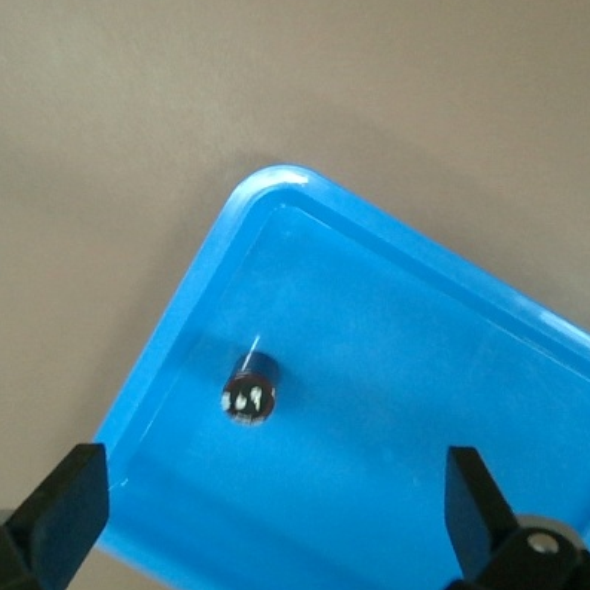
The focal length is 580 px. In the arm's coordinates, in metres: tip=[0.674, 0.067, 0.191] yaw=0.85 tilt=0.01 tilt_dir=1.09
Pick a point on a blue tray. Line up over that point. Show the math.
Blue tray: pixel (412, 357)
Going straight down, the gripper lands at: (293, 332)
Offset right in the picture ≈ 0.075 m
Offset up in the picture ≈ -0.018 m
Picture right, in the arm's axes = (cos(yaw), sin(yaw)) = (cos(0.85), sin(0.85)) = (0.660, 0.751)
Picture up, in the arm's axes = (-sin(yaw), cos(yaw)) = (-0.751, 0.660)
Move = offset right × picture right + offset up × picture up = 0.075 × (0.660, 0.751) + (-0.018) × (-0.751, 0.660) = (0.063, 0.044) m
New position = tip + move = (0.674, 0.067) + (0.063, 0.044) = (0.737, 0.111) m
Distance to move = √(0.063² + 0.044²) = 0.077 m
Lined up before the move (within 0.02 m)? 0.077 ≥ 0.02, so no
